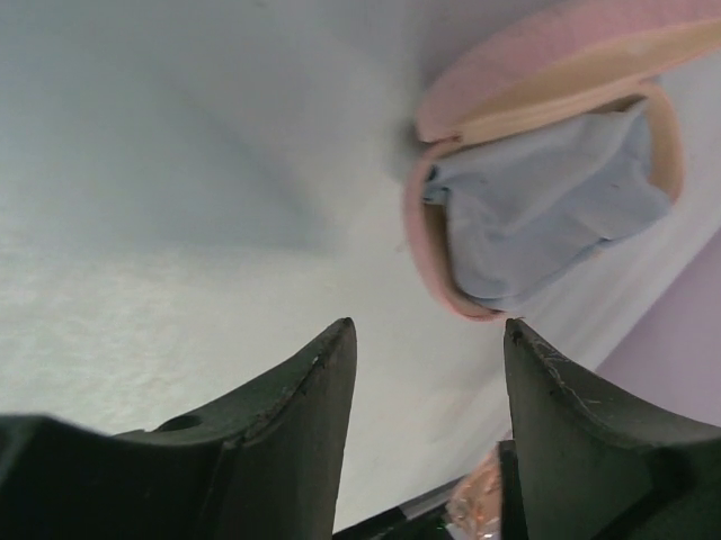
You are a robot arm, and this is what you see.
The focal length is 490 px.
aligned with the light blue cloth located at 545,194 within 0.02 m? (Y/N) N.
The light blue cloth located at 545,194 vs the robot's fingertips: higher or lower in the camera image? The light blue cloth located at 545,194 is higher in the camera image.
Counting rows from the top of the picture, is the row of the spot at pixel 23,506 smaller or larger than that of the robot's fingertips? The row number is larger for the spot at pixel 23,506.
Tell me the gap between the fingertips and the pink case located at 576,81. The fingertips are 10.5 cm from the pink case located at 576,81.
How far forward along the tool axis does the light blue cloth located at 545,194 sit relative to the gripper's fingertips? Still 6.2 cm.
